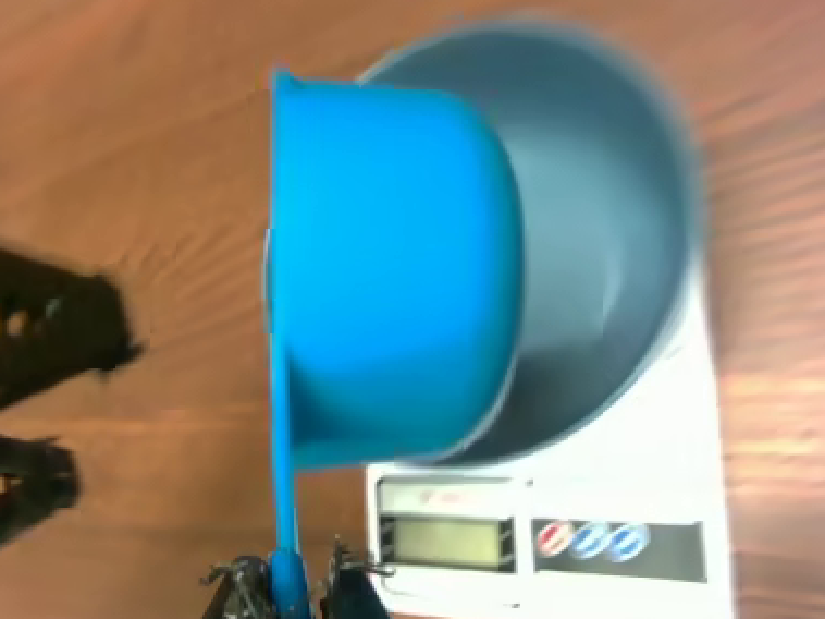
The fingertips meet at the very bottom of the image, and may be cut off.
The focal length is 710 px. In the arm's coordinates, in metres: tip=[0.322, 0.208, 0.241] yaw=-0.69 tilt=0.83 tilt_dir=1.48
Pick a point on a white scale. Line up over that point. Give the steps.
White scale: at (564, 539)
Going straight down, the gripper lands at: (618, 537)
Gap right in the picture ≈ -0.022 m
Gap up in the picture ≈ -0.001 m
Picture right, in the arm's axes = (cos(yaw), sin(yaw)) = (cos(-0.69), sin(-0.69)) = (0.771, -0.637)
Picture up, in the arm's axes = (-sin(yaw), cos(yaw)) = (0.637, 0.771)
Move = gap right · picture right + gap up · picture up = -0.022 · (0.771, -0.637) + (-0.001) · (0.637, 0.771) = (-0.018, 0.013) m
Target = tip + move = (0.322, 0.208) + (-0.018, 0.013) = (0.304, 0.221) m
Distance to move = √((-0.018)² + 0.013²) = 0.022 m
Lined up to begin with (within 0.02 m)? 0.022 ≥ 0.02, so no
